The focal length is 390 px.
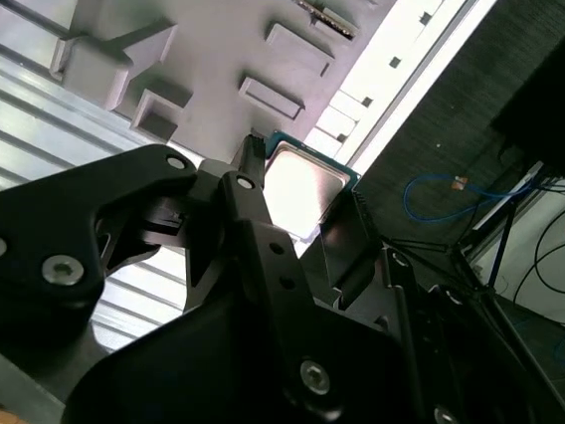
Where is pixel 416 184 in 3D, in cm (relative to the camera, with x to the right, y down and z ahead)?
(46.1, -9.4, 136.5)

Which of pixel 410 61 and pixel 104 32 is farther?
pixel 410 61

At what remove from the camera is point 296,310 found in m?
0.074

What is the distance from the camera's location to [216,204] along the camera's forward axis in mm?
107

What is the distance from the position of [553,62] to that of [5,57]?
1.342 metres

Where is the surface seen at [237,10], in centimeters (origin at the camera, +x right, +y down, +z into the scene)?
(-3.6, -16.0, 30.9)

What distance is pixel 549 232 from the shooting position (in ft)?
4.248

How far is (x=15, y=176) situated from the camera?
388 millimetres

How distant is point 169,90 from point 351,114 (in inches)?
6.43

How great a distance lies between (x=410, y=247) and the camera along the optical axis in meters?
1.458

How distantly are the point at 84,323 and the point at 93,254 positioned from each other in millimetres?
12

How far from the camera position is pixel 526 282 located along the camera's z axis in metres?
1.409

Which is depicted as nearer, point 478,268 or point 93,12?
point 93,12

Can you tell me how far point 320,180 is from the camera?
14.7 centimetres

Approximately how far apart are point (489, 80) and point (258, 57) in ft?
3.610

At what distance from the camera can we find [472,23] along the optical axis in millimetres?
324

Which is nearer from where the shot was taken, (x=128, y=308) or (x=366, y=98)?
(x=366, y=98)

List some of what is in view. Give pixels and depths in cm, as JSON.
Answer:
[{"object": "cpu", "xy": [303, 184], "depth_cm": 14.7}]
